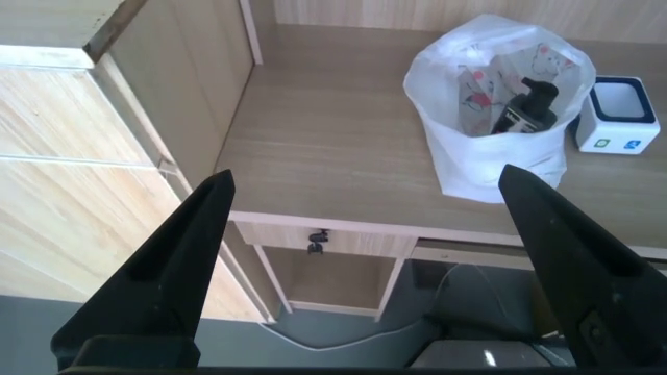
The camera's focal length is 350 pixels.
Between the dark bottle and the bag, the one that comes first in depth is the dark bottle.
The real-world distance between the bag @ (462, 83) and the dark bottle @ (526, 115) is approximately 190 mm.
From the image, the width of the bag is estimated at 236 mm.
